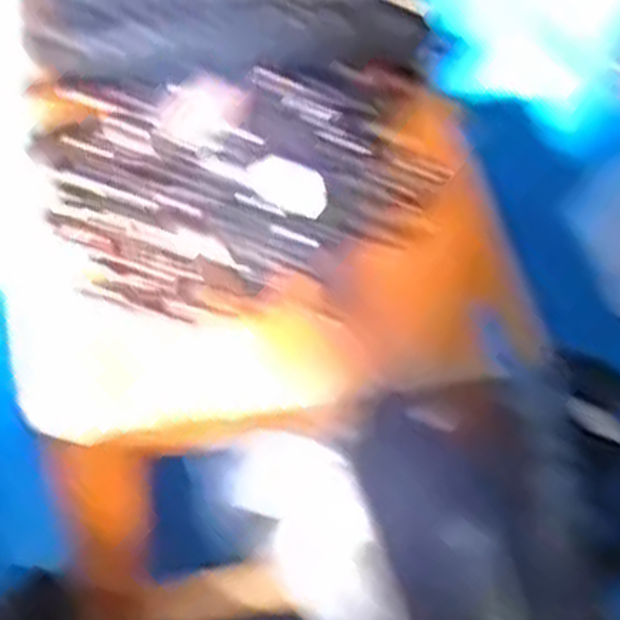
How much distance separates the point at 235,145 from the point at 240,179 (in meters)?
0.022

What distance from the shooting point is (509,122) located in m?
1.196

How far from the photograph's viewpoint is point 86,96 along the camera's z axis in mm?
582

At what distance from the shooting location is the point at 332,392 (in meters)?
0.515

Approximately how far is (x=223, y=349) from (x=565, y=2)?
3.103 ft

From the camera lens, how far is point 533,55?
1.368 meters

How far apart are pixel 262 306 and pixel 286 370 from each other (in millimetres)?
33

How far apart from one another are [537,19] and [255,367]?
3.105 feet

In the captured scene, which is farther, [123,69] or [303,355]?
[123,69]

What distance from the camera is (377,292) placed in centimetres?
53.6

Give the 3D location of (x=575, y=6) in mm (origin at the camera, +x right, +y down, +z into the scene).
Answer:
(303, -347, 1317)

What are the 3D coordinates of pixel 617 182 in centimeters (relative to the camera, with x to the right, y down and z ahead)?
(30.8, -12.8, 114.3)

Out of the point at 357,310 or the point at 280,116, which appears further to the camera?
the point at 280,116

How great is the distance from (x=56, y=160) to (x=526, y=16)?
3.031ft

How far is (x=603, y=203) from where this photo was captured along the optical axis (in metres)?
1.124

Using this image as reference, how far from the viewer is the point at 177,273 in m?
0.532

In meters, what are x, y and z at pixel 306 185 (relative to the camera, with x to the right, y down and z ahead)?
(-0.002, -0.061, 0.561)

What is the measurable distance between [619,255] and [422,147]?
22.93 inches

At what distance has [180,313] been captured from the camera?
1.708ft

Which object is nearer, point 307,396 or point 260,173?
point 307,396

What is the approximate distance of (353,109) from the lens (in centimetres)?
59.9
